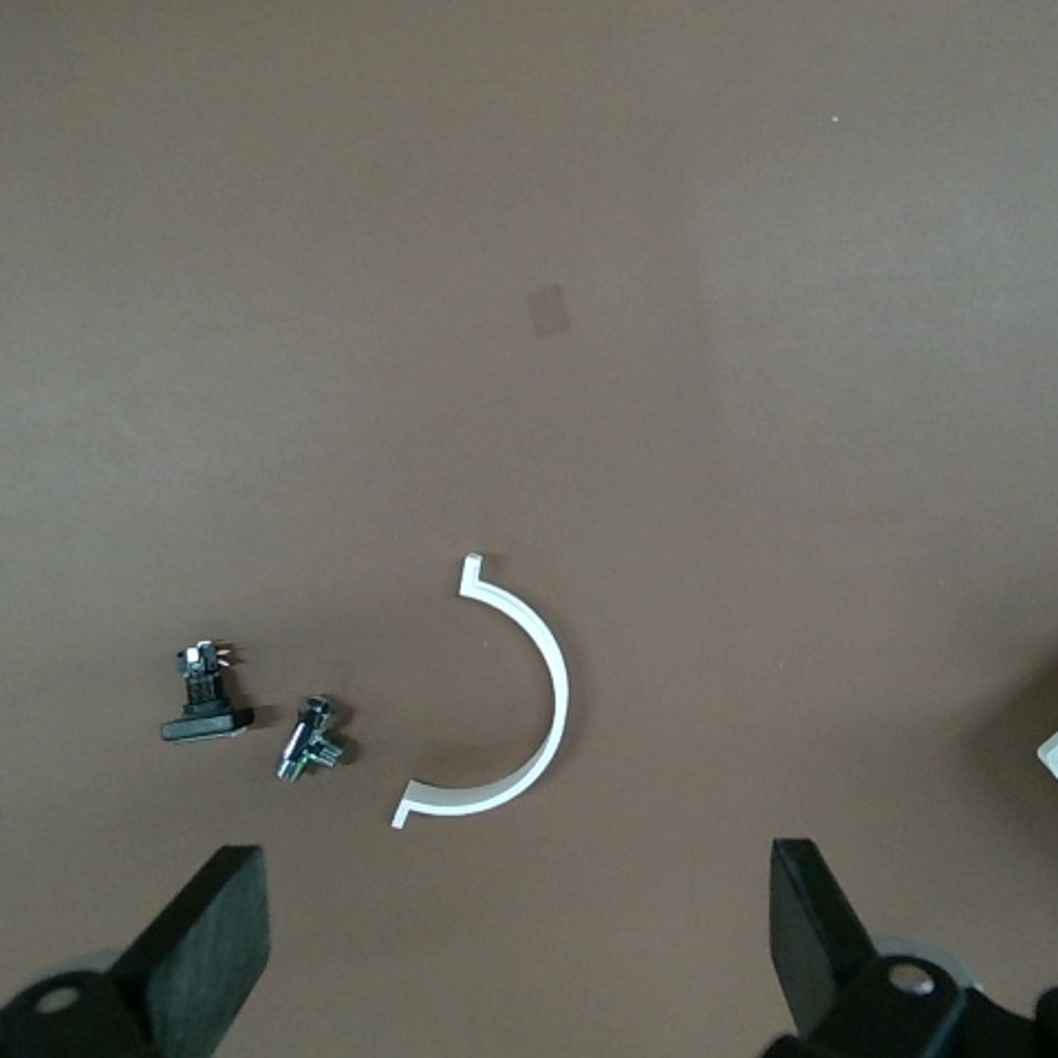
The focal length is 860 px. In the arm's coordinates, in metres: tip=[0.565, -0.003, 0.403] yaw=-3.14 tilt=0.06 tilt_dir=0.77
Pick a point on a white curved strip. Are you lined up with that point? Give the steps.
White curved strip: pixel (422, 799)
Where the gripper would land: (589, 552)
Error right in the picture ~ -0.116 m
Error up in the picture ~ -0.168 m
Picture right, in the arm's axes = (cos(yaw), sin(yaw)) = (cos(-3.14), sin(-3.14)) = (-1.000, -0.002)
Picture up, in the arm's axes = (-sin(yaw), cos(yaw)) = (0.002, -1.000)
Move = error right * picture right + error up * picture up = -0.116 * (-1.000, -0.002) + (-0.168) * (0.002, -1.000) = (0.116, 0.168) m
Goal = tip + move = (0.565, -0.003) + (0.116, 0.168) = (0.681, 0.165) m
Distance to move = sqrt(0.116**2 + 0.168**2) = 0.204 m
Lined up (within 0.02 m)? 0.204 >= 0.02, so no
